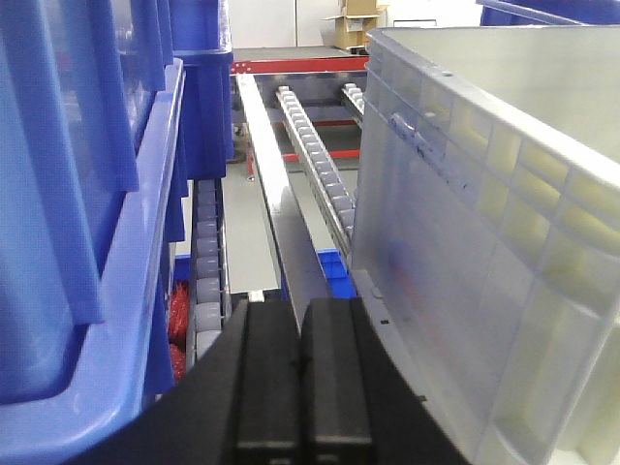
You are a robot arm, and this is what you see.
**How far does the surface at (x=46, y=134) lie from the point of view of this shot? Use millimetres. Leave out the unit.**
141

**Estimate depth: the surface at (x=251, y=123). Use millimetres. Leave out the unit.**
732

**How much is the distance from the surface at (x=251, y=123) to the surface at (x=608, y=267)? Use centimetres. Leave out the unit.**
61.2

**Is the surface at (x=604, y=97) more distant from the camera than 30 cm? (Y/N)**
Y

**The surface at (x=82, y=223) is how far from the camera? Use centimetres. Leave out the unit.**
16.0

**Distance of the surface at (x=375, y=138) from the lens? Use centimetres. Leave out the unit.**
36.7

